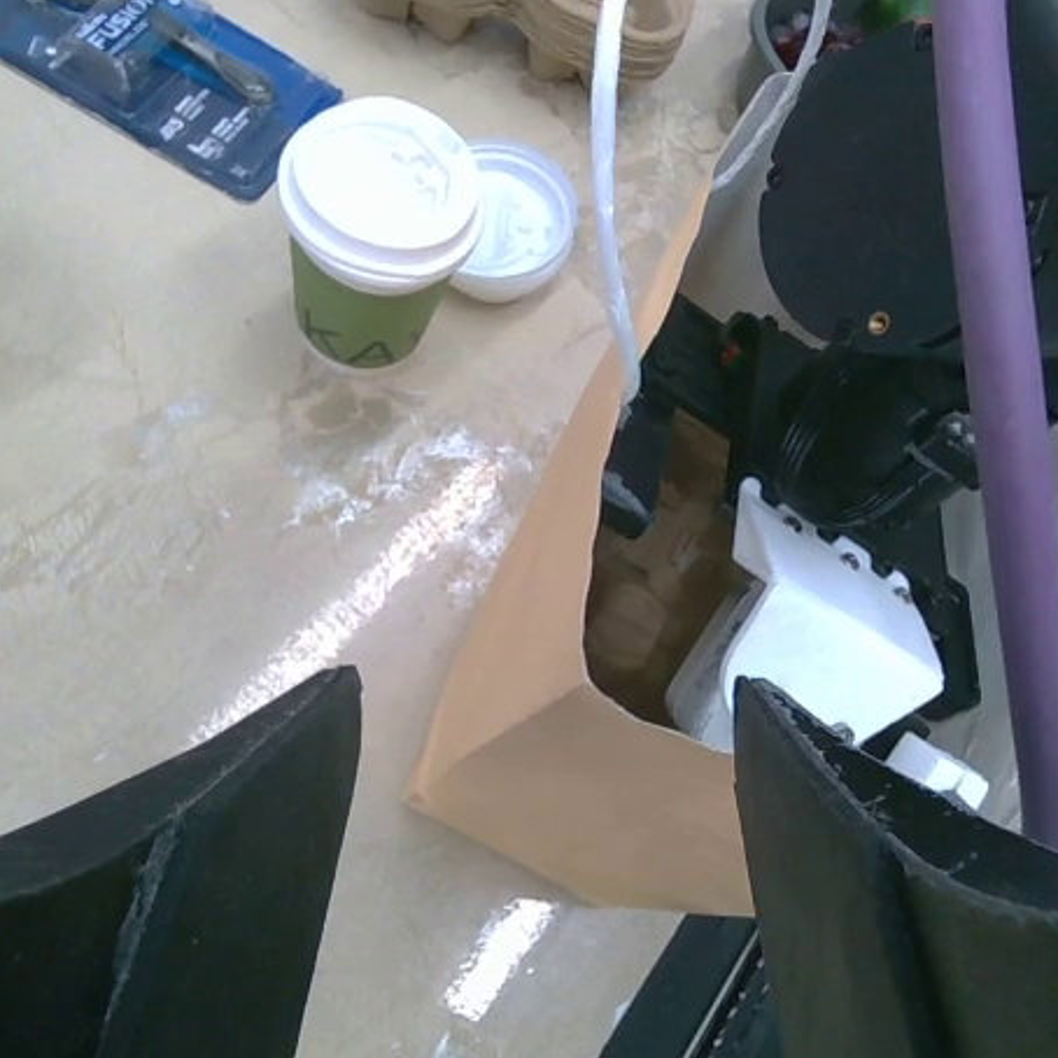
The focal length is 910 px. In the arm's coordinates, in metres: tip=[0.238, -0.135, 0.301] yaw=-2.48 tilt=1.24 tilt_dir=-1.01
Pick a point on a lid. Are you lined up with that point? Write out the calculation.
Lid: pixel (527, 231)
Spot straight below the gripper: (384, 832)
Offset right in the picture: about 0.051 m
Offset up in the picture: about 0.326 m
Picture right, in the arm's axes = (cos(yaw), sin(yaw)) = (cos(-2.48), sin(-2.48)) = (-0.789, -0.614)
Picture up, in the arm's axes = (-sin(yaw), cos(yaw)) = (0.614, -0.789)
Move = offset right * picture right + offset up * picture up = 0.051 * (-0.789, -0.614) + 0.326 * (0.614, -0.789) = (0.160, -0.289) m
New position = tip + move = (0.238, -0.135) + (0.160, -0.289) = (0.398, -0.424) m
Distance to move = sqrt(0.160^2 + (-0.289)^2) = 0.330 m
Lined up (within 0.02 m)? 0.330 >= 0.02, so no
